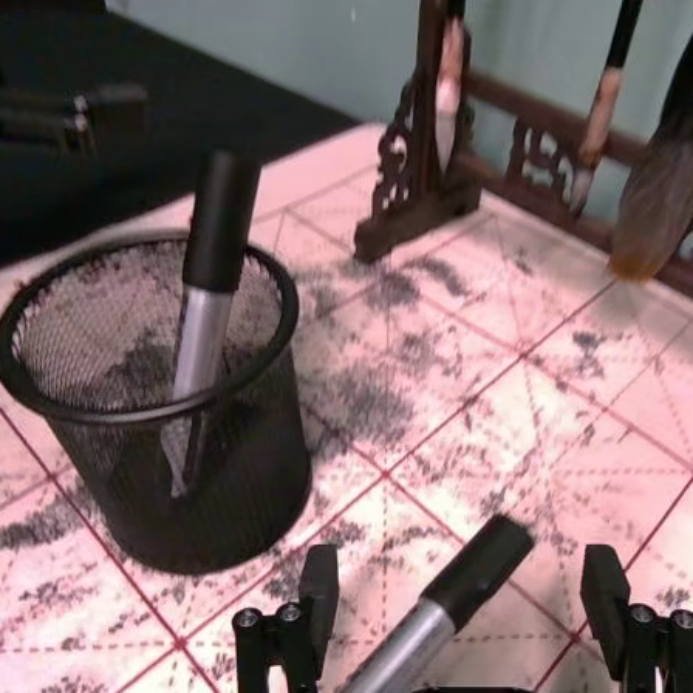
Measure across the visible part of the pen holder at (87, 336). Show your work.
Real size ≈ 12.7 cm
Edges: (90, 251), (288, 528)
Size in the image = √((288 - 90)² + (528 - 251)²) = 340 px
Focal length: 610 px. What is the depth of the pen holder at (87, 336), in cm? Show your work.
Distance = focal length × real size / size in the image = 610 × 12.7 / 340 = 22.8 cm
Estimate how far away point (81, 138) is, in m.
0.248
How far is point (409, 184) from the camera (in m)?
0.363
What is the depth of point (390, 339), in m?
0.326
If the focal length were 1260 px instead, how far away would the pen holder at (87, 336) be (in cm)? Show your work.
Distance = focal length × real size / size in the image = 1260 × 12.7 / 340 = 47.1 cm
